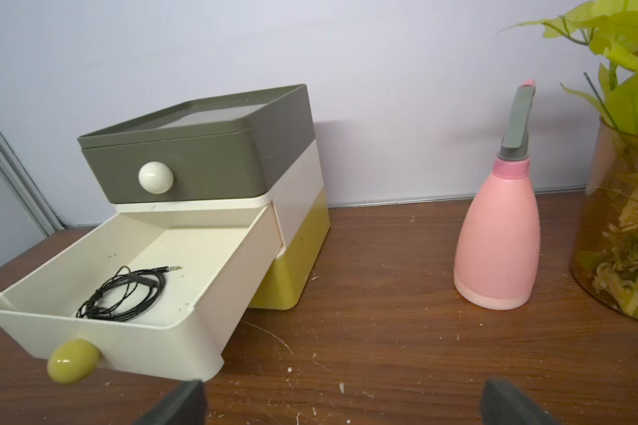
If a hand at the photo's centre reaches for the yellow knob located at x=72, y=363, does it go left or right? left
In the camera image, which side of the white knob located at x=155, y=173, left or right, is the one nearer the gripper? right
